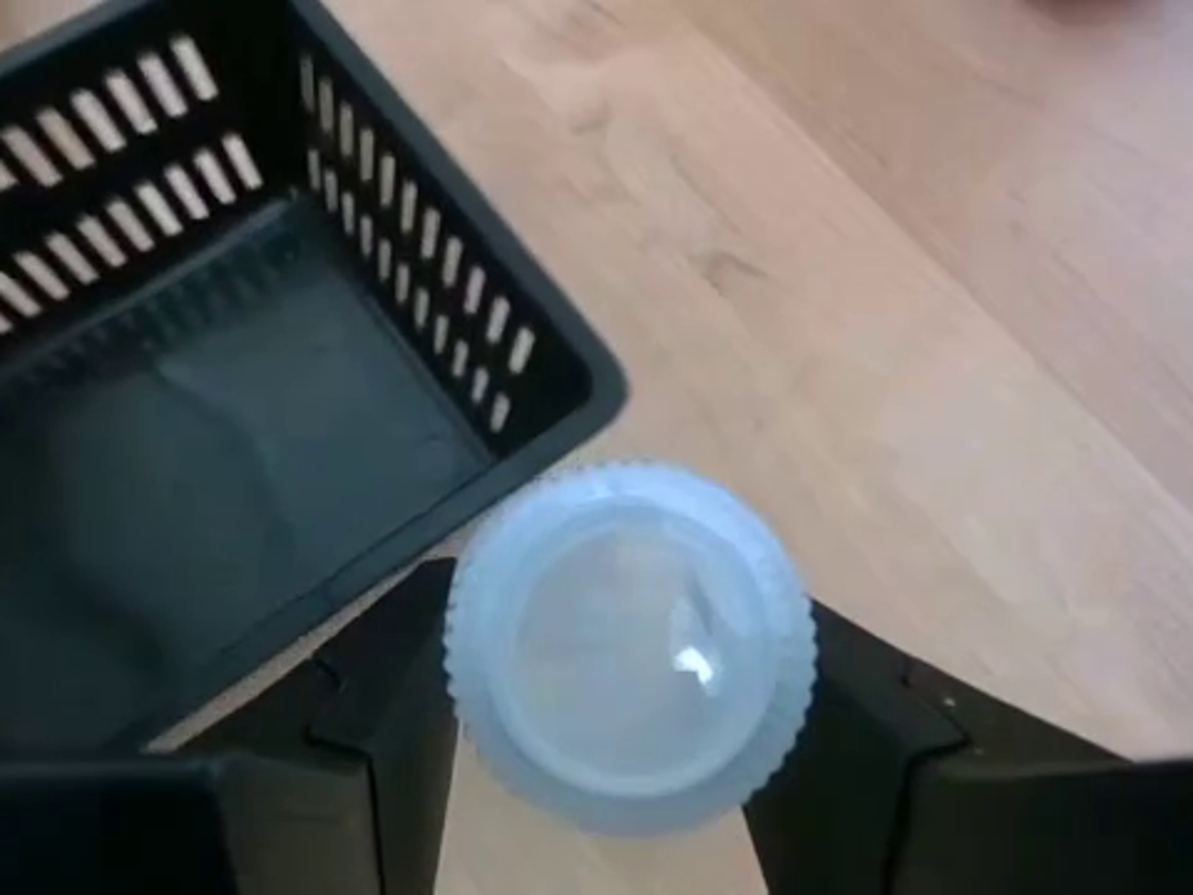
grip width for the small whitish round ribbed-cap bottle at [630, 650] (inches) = 1.4
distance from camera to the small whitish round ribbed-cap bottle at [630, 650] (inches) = 2.5
